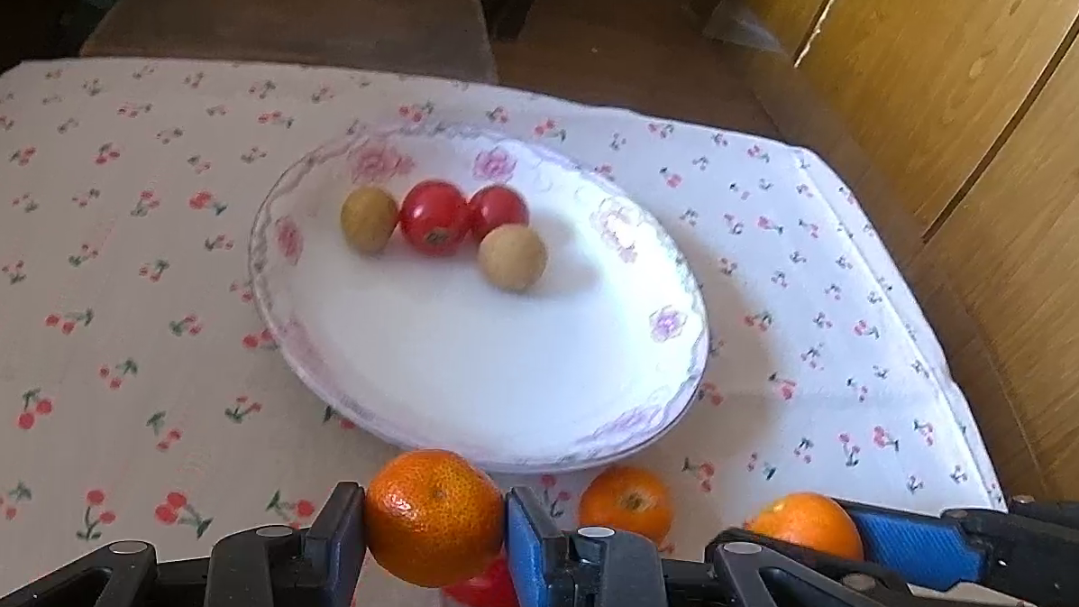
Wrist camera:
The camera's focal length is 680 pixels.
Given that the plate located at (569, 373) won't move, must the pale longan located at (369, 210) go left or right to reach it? right
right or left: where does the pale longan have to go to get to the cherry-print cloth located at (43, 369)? left
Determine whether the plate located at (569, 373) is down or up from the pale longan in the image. down
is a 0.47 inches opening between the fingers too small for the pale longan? Yes
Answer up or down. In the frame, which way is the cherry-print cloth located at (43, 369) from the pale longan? down
